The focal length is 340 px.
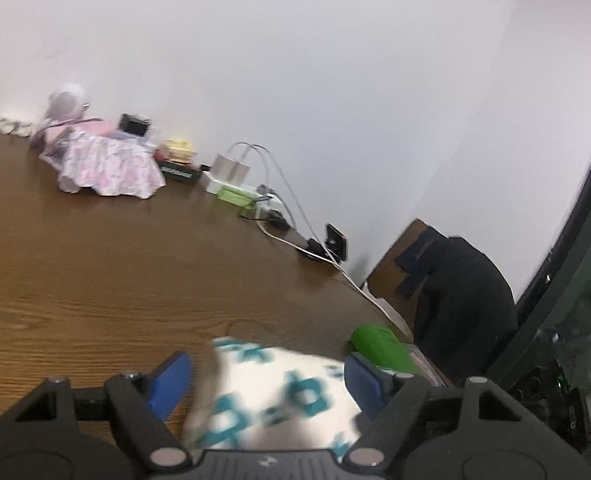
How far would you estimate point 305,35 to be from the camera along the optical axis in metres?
0.765

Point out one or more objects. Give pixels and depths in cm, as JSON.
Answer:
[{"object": "dark box", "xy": [180, 173], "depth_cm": 68.8}, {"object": "tabletop", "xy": [41, 268], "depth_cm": 24.0}]

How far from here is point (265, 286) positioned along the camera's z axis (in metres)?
0.452

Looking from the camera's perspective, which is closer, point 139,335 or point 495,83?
point 139,335

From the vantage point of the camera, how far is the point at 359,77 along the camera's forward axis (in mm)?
921

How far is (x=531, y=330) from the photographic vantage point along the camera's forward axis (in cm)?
98.6

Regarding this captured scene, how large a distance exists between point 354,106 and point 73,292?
3.063 ft

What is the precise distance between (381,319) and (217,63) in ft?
2.158

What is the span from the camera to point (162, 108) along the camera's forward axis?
2.248 ft

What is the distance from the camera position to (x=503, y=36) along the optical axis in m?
1.136

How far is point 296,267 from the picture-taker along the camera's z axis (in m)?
0.577

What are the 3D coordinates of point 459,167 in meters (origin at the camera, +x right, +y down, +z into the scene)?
(0.687, -0.317, 1.267)

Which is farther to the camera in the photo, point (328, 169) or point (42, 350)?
point (328, 169)

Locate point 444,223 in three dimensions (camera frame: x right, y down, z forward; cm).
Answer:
(61.1, -7.9, 128.4)

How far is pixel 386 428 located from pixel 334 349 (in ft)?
1.114

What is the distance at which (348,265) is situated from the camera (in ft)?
4.427

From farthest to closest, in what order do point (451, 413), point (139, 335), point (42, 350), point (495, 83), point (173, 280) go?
point (495, 83)
point (173, 280)
point (139, 335)
point (42, 350)
point (451, 413)

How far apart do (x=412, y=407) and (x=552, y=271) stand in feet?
4.200
